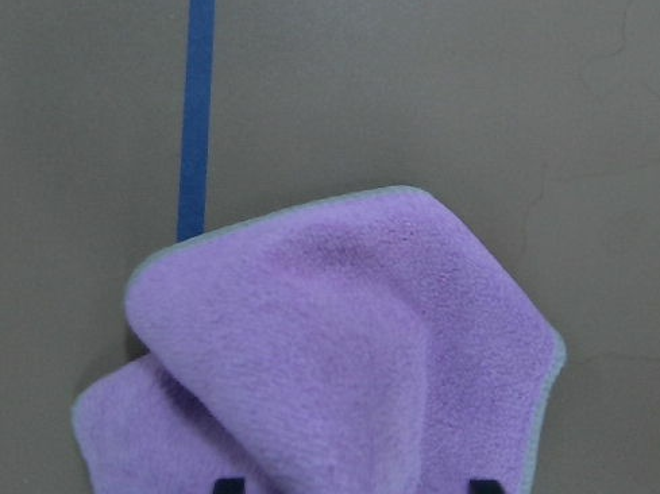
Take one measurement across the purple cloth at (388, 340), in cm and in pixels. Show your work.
True span ~ 13.8 cm
Opposite edges: (143, 340), (559, 340)
Span in pixels = 559 - 143 = 416 px
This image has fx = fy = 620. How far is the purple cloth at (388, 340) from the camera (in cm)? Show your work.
Depth = focal length * true span / span in pixels = 620 * 13.8 / 416 = 20.6 cm
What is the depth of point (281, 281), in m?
0.196
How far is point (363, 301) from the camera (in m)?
0.203
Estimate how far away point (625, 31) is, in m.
0.256
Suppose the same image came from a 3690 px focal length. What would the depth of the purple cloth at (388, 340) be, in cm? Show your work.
Depth = focal length * true span / span in pixels = 3690 * 13.8 / 416 = 122.4 cm
